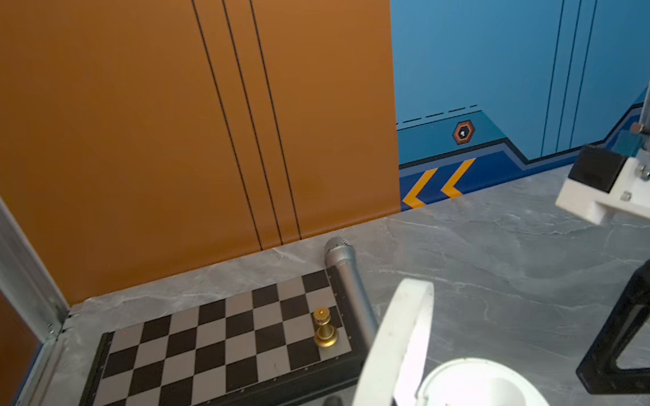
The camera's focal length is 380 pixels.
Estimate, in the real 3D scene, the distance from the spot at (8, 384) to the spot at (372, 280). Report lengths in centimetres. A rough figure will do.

51 centimetres

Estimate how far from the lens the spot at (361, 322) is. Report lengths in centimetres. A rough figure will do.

48 centimetres

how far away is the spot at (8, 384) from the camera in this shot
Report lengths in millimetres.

564 millimetres

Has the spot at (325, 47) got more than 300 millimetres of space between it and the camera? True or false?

true

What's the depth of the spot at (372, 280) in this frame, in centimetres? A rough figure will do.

58 centimetres

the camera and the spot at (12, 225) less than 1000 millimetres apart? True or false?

true

